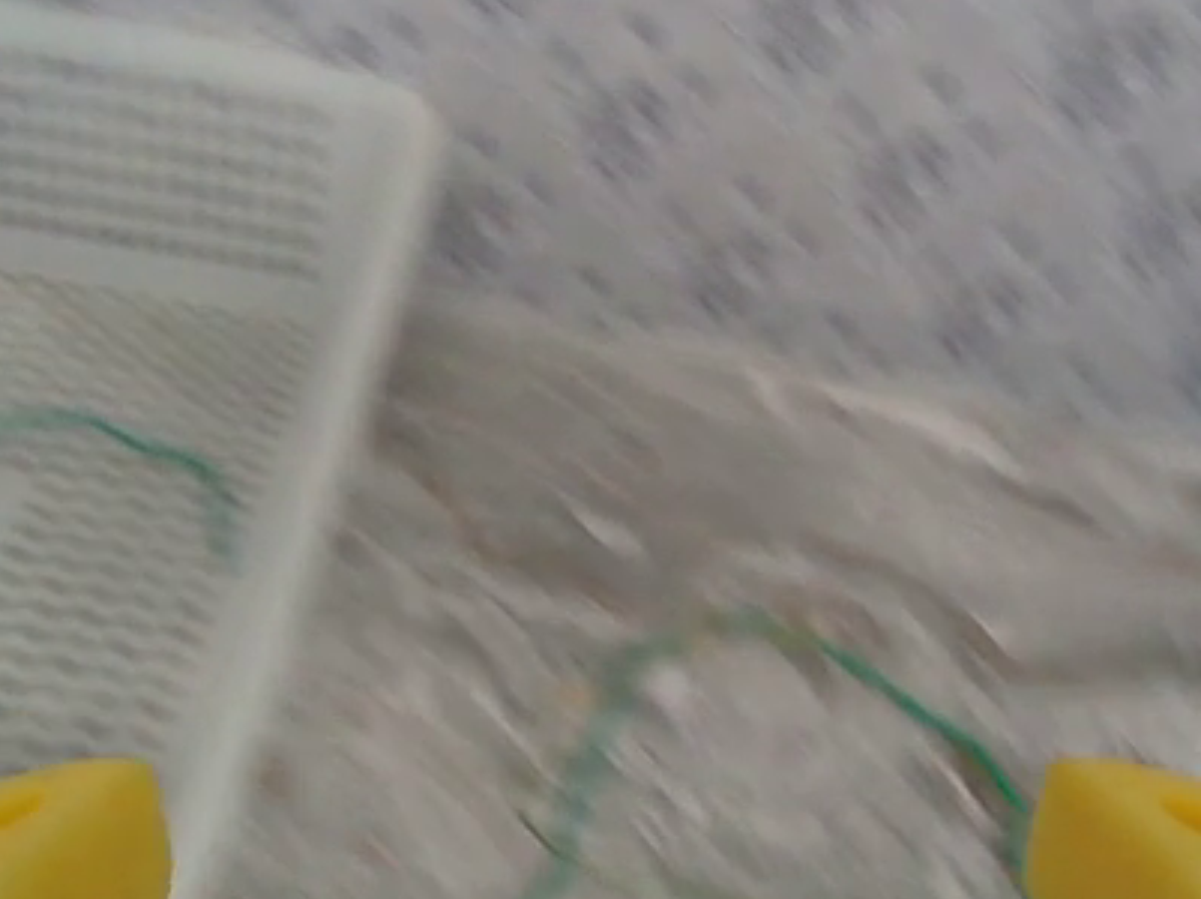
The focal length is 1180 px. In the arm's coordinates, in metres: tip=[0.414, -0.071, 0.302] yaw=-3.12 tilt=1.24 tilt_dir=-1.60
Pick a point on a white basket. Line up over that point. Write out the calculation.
White basket: at (327, 262)
Spot straight below the gripper: below the image
Offset right in the image ≈ -0.077 m
Offset up in the image ≈ 0.347 m
Image right, in the arm's axes = (cos(yaw), sin(yaw)) = (cos(-3.12), sin(-3.12)) = (-1.000, -0.022)
Image up, in the arm's axes = (-sin(yaw), cos(yaw)) = (0.022, -1.000)
Move = offset right × image right + offset up × image up = -0.077 × (-1.000, -0.022) + 0.347 × (0.022, -1.000) = (0.085, -0.345) m
Goal = tip + move = (0.414, -0.071) + (0.085, -0.345) = (0.499, -0.416) m
Length of the move = √(0.085² + (-0.345)²) = 0.355 m
Lined up already (within 0.02 m)? 0.355 ≥ 0.02, so no
